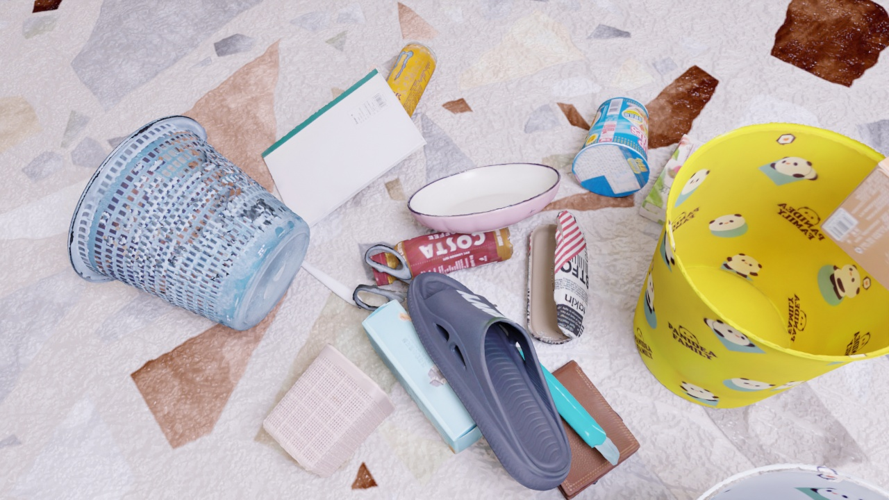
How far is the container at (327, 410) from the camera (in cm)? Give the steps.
Edge pixels: (364, 372), (292, 457)
True size ≈ 12.2 cm
Apparent size = √((364 − 292)² + (457 − 372)²) = 111 px
Focal length ≈ 640 px
Distance = focal length × true size ÷ apparent size = 640 × 12.2 ÷ 111 = 70.3 cm
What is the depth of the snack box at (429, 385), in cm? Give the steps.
Edge pixels: (377, 308), (464, 450)
True size ≈ 18.7 cm
Apparent size = √((464 − 377)² + (450 − 308)²) = 167 px
Distance = focal length × true size ÷ apparent size = 640 × 18.7 ÷ 167 = 71.7 cm
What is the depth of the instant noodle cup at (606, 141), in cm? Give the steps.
Edge pixels: (612, 98), (612, 197)
True size ≈ 13.2 cm
Apparent size = 197 − 98 = 99 px
Distance = focal length × true size ÷ apparent size = 640 × 13.2 ÷ 99 = 85.3 cm
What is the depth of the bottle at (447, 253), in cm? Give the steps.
Edge pixels: (370, 267), (510, 240)
True size ≈ 17.9 cm
Apparent size = √((510 − 370)² + (267 − 240)²) = 143 px
Distance = focal length × true size ÷ apparent size = 640 × 17.9 ÷ 143 = 80.1 cm
